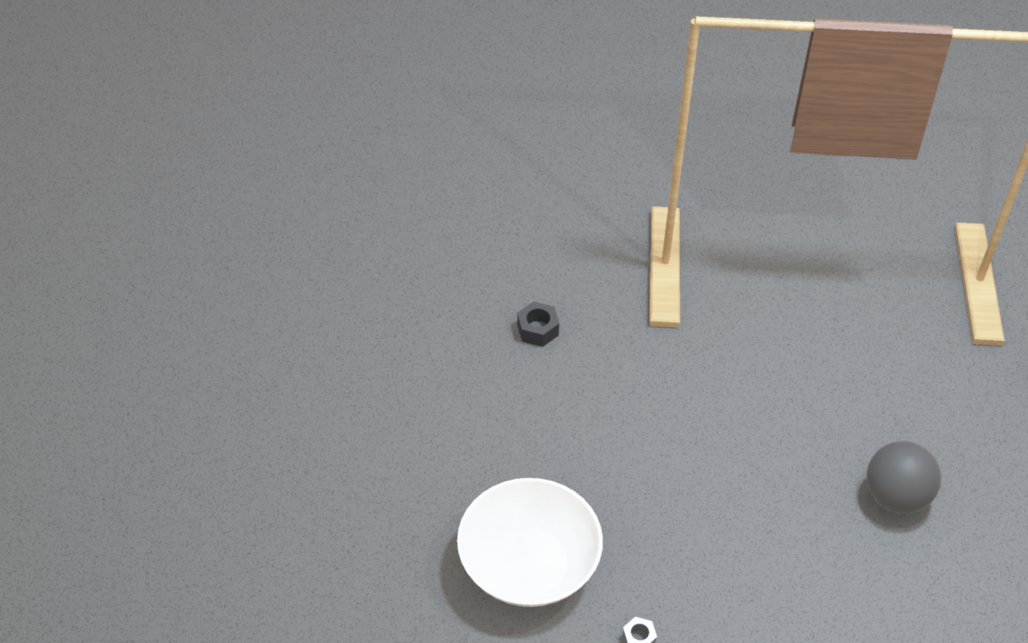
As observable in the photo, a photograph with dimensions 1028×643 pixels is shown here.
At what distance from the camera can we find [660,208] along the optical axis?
1.616m

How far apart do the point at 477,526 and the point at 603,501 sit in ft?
0.414

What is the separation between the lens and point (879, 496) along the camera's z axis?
1362mm

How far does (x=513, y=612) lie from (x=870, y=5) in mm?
946

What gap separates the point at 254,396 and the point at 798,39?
80.5cm

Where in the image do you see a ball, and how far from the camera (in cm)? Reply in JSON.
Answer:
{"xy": [903, 477], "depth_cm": 134.3}

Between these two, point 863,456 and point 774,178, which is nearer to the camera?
point 863,456

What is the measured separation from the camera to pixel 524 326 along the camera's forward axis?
150.1 centimetres

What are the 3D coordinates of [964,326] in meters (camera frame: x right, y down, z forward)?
(0.462, 0.005, 1.530)

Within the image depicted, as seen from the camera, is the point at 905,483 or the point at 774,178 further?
the point at 774,178

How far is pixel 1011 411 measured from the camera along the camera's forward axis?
146.3 cm

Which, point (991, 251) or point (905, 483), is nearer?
point (905, 483)

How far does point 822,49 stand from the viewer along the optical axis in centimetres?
132.5

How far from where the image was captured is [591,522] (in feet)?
4.394

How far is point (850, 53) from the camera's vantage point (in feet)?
4.351

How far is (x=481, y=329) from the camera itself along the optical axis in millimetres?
1525

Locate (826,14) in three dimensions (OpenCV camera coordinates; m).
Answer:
(0.385, -0.377, 1.839)

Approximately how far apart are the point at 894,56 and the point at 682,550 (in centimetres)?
48.1
